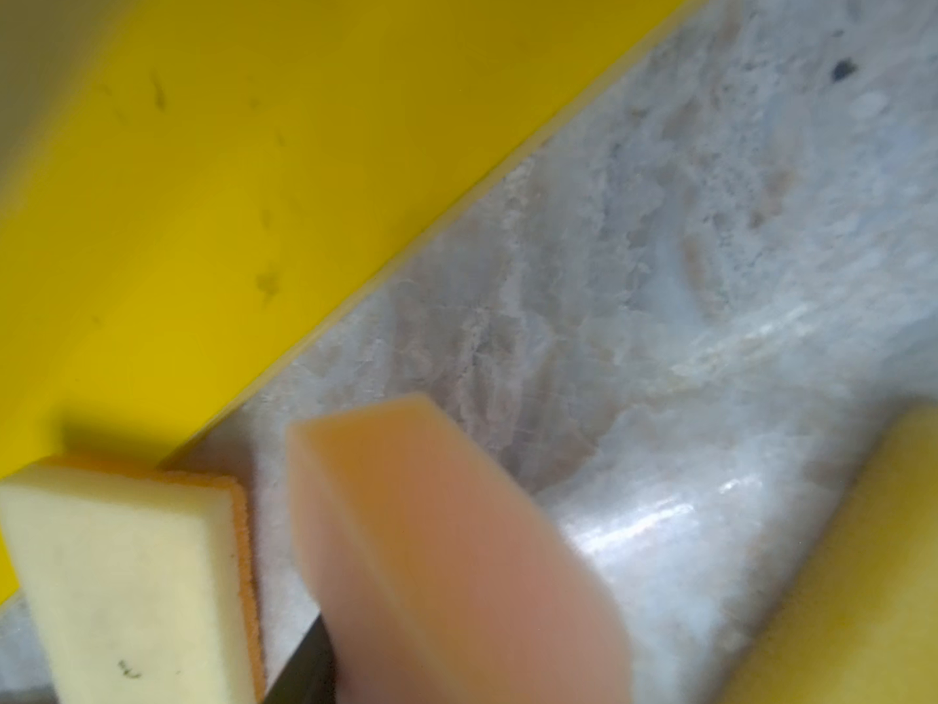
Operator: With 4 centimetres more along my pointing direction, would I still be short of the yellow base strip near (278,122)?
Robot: yes
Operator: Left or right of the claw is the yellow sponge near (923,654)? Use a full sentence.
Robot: To bring the tool in line with the yellow sponge near (923,654), nudge it right.
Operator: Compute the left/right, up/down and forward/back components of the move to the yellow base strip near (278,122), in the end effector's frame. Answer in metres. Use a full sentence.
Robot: Measured from the fingertips in gripper coordinates, the yellow base strip near (278,122) lies 0.037 metres left, 0.090 metres up and 0.061 metres forward.
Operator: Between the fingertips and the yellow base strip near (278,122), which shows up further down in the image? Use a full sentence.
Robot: In the image, the fingertips appear further down.
